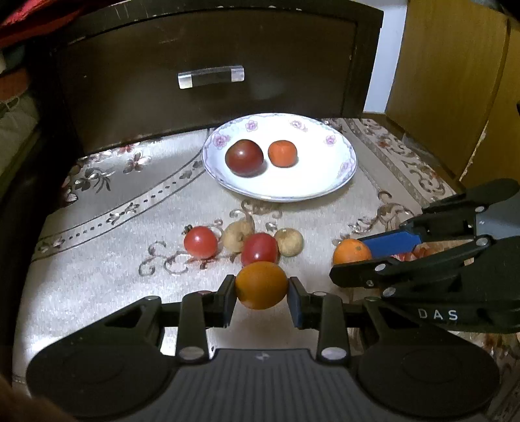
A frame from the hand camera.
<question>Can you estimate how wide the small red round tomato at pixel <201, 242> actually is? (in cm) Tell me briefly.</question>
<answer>It's about 2.8cm across.</answer>
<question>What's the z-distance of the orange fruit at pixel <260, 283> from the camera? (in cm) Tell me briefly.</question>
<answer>About 13.5cm from the camera.</answer>
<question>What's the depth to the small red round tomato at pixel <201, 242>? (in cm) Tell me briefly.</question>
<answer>About 20.0cm from the camera.</answer>
